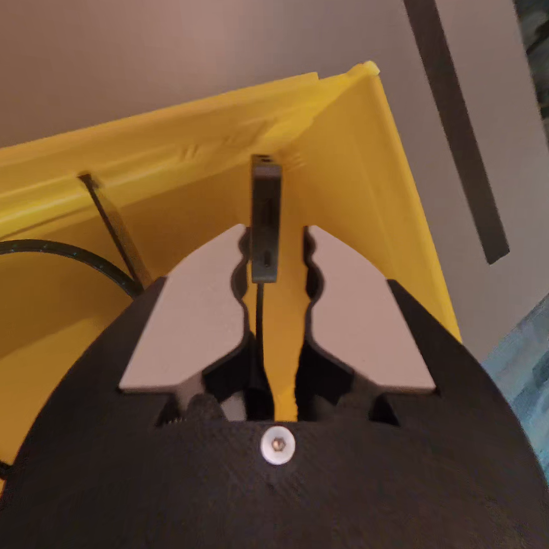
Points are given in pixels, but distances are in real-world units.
Checking: how far is the spot at (489, 274) from the spot at (30, 100)?
46.3 cm or so.
Depth estimate for the spot at (474, 391), please.
Its depth is about 6.5 cm.
How far are the spot at (474, 391) and the spot at (498, 261) from each other?
37.6 cm or so.
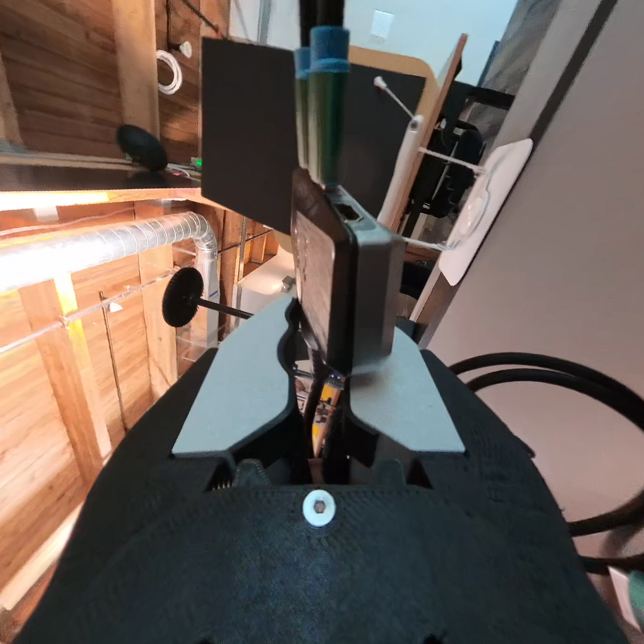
Checking: how far is the spot at (306, 334) from the spot at (48, 409)?
396.3 cm or so.
Depth estimate for the spot at (97, 392), please.
Its depth is about 282.7 cm.
How far are the spot at (85, 391) and the spot at (97, 392) from each other?
14.2 cm or so.
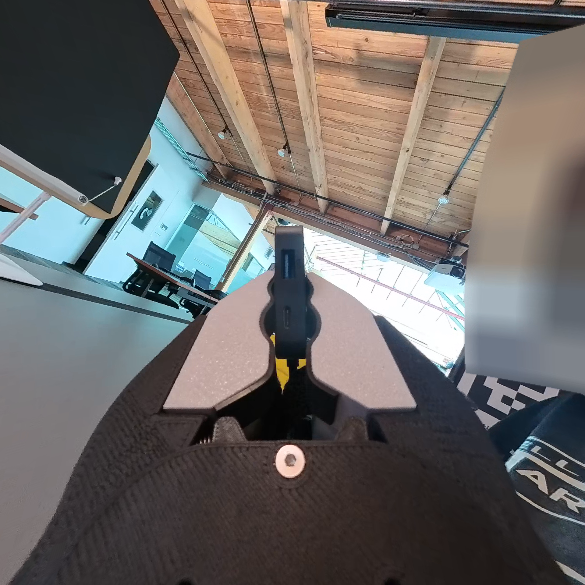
Checking: how far is the spot at (544, 431) from the spot at (117, 509)?
38.1 cm or so.
Depth estimate for the spot at (62, 161), please.
Its depth is about 40.1 cm.
How far are the spot at (583, 539) and the spot at (62, 161) from each other?
73.9 cm or so.
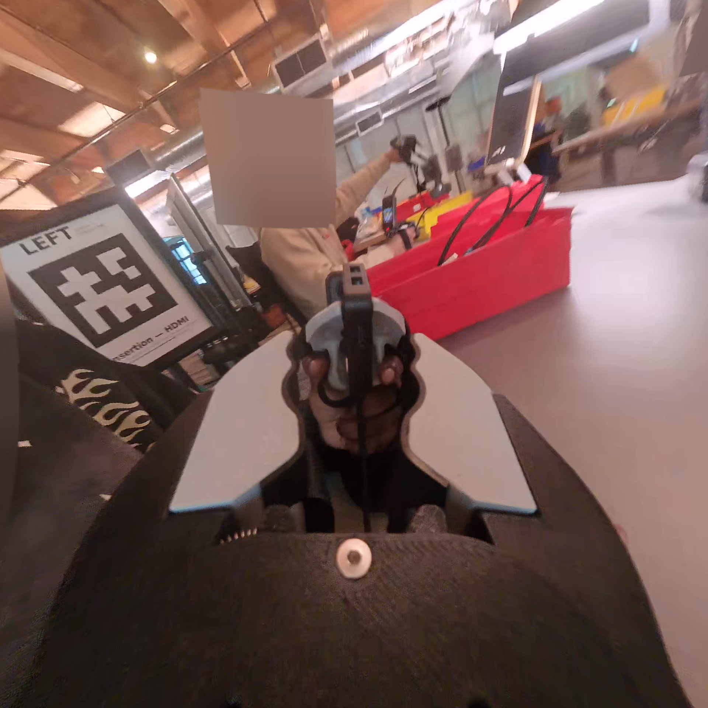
Checking: how far is the spot at (42, 397) from the spot at (174, 37)?
504.8 cm or so.
Depth estimate for the spot at (120, 353), please.
Its depth is about 52.7 cm.
How far are the spot at (660, 494) and the spot at (330, 67) from each other?
504.8 cm or so.
